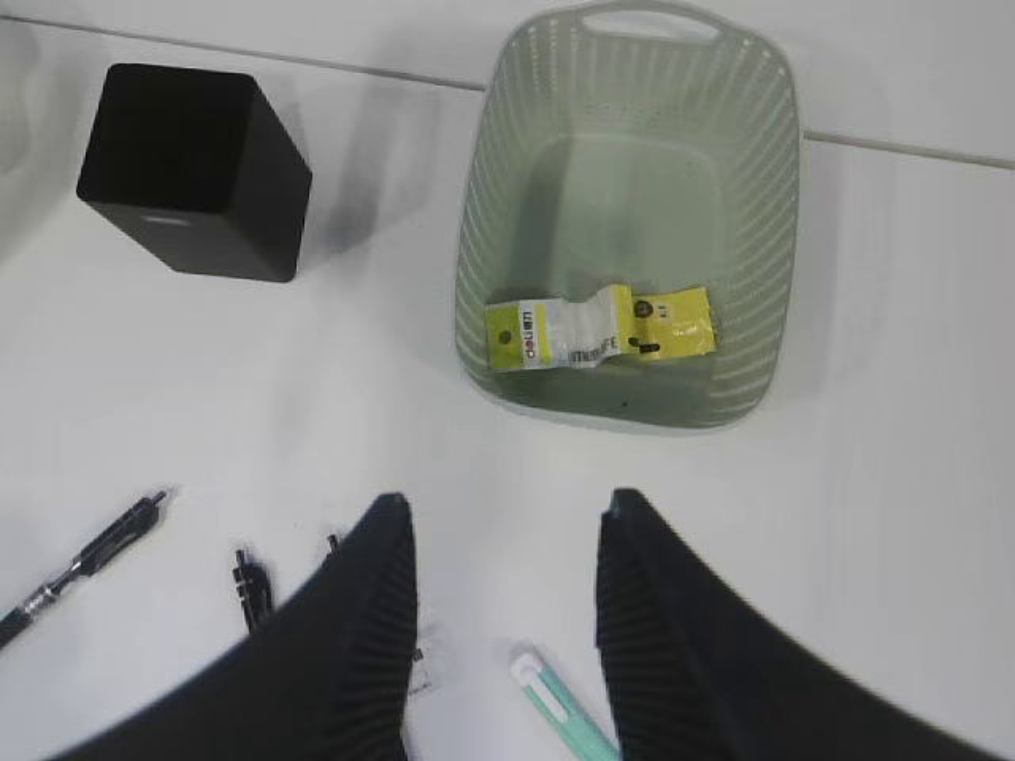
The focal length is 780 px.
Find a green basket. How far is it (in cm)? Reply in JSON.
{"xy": [636, 162], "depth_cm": 47.0}
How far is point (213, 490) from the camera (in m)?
0.437
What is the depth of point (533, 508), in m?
0.426
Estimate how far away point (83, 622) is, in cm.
42.4
